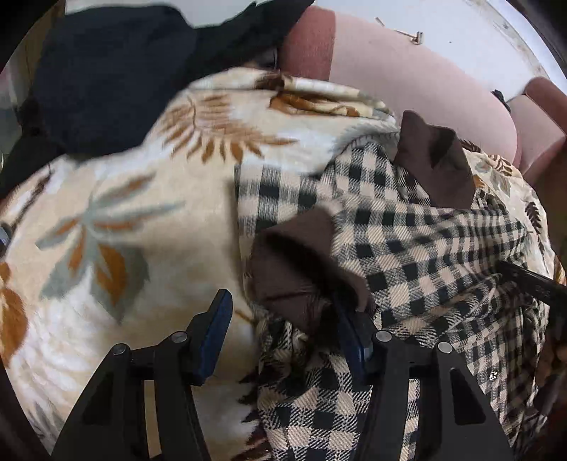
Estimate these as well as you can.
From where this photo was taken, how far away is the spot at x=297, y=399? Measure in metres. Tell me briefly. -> The spot at x=297, y=399 sits 0.097 m from the camera.
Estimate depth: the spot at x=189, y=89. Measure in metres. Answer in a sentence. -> From where the picture was taken, the spot at x=189, y=89 is about 0.244 m away.
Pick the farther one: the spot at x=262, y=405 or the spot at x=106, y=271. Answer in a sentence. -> Comparing how far the spot at x=262, y=405 and the spot at x=106, y=271 are from the camera, the farther is the spot at x=106, y=271.
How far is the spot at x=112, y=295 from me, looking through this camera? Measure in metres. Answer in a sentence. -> The spot at x=112, y=295 appears at a camera distance of 0.112 m.
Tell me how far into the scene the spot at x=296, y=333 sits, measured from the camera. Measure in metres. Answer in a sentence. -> From the lens, the spot at x=296, y=333 is about 0.112 m away.
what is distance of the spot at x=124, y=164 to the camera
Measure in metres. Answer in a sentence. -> As far as I can tell, the spot at x=124, y=164 is 0.175 m from the camera.
